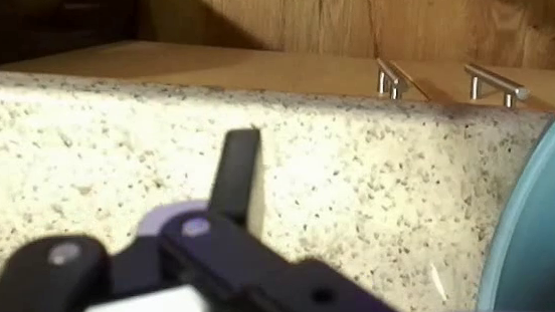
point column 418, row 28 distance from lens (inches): 46.3
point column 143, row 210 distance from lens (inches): 15.5
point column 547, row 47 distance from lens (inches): 46.0
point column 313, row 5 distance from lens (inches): 46.5
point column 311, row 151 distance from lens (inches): 15.0
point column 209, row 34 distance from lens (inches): 47.4
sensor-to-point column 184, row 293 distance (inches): 4.4
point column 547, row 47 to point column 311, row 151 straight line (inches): 35.8
